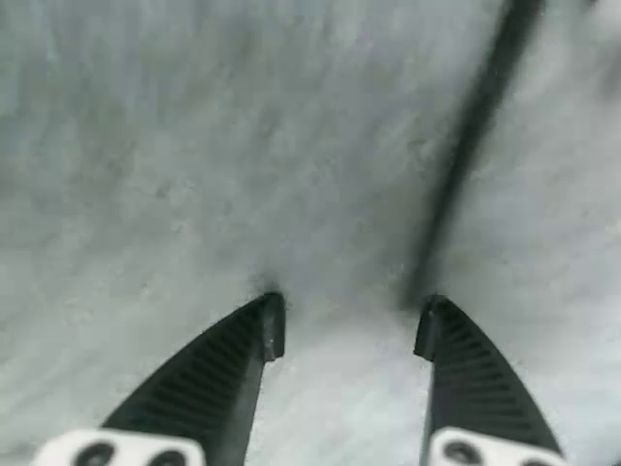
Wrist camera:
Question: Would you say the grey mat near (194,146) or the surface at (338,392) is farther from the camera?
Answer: The surface at (338,392) is further.

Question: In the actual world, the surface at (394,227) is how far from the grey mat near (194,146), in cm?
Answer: I get 6.1 centimeters.

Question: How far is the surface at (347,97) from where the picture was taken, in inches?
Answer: 4.3 inches from the camera.

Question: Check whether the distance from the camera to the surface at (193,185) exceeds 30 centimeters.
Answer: no

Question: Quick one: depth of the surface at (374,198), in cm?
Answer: Roughly 12.4 centimeters from the viewpoint.

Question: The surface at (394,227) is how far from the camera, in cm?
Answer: 13.0 centimeters.

